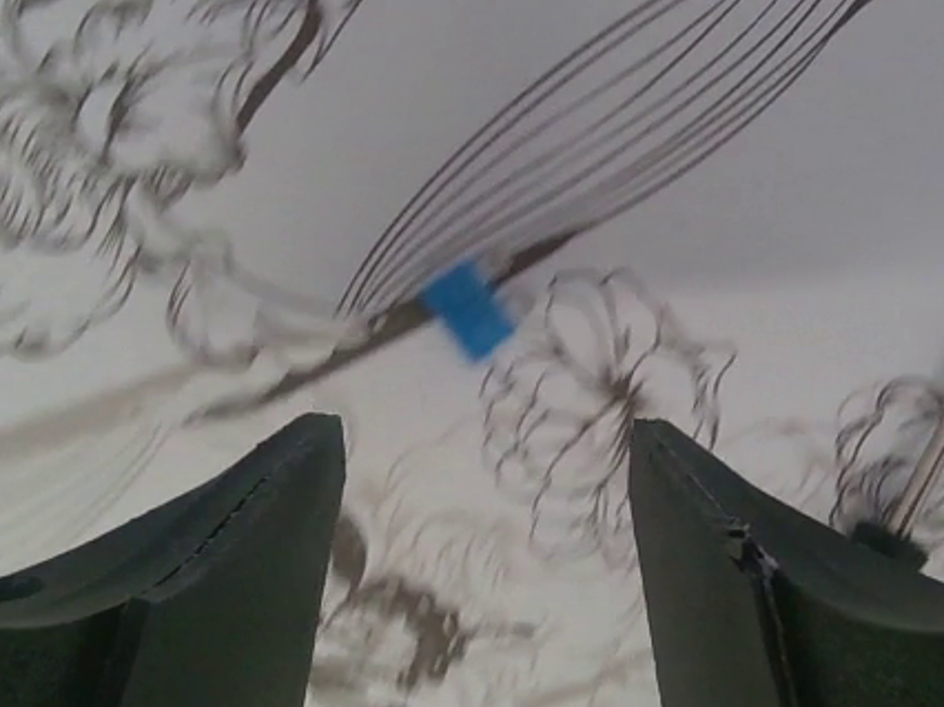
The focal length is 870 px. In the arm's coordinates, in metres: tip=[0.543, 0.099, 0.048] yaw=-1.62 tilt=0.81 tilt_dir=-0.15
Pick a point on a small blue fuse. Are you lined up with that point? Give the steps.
Small blue fuse: pixel (459, 295)
Going straight down, the gripper lands at: (455, 405)
Error right in the image ≈ 0.002 m
Error up in the image ≈ 0.023 m
Image right, in the arm's axes = (cos(yaw), sin(yaw)) = (cos(-1.62), sin(-1.62)) = (-0.049, -0.999)
Image up, in the arm's axes = (-sin(yaw), cos(yaw)) = (0.999, -0.049)
Move = error right * image right + error up * image up = 0.002 * (-0.049, -0.999) + 0.023 * (0.999, -0.049) = (0.023, -0.003) m
New position = tip + move = (0.543, 0.099) + (0.023, -0.003) = (0.566, 0.096) m
Length of the move = sqrt(0.023^2 + (-0.003)^2) = 0.023 m
Lined up (within 0.02 m)? 0.023 >= 0.02, so no
